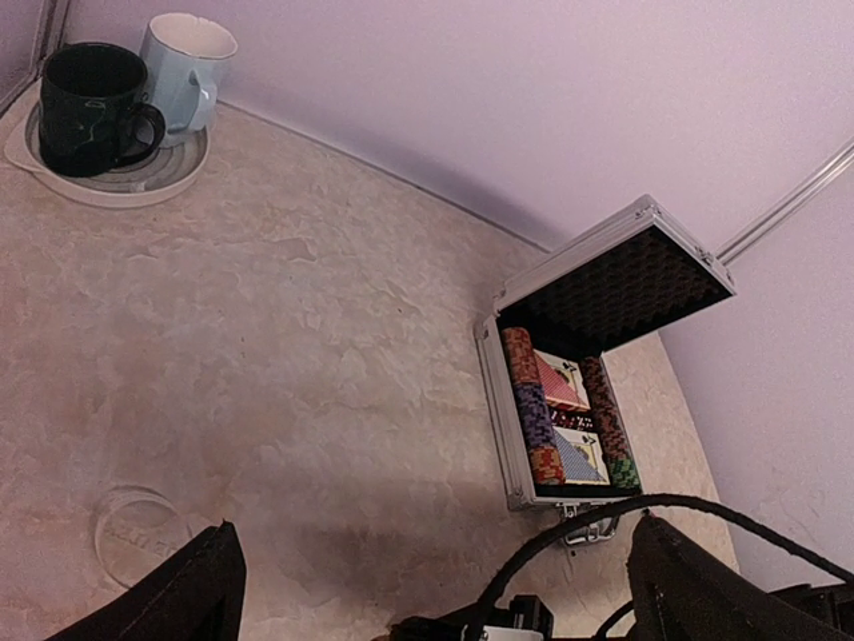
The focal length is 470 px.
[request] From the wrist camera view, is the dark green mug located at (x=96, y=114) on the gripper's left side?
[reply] Yes.
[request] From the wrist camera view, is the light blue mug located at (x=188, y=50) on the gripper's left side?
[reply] Yes.
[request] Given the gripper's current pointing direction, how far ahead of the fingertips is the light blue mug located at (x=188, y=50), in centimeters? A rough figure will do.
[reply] 32 centimeters.
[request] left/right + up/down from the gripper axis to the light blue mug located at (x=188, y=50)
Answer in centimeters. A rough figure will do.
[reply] Left by 20 centimeters; up by 15 centimeters.
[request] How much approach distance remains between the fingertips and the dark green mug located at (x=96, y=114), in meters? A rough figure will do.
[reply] 0.24 meters.
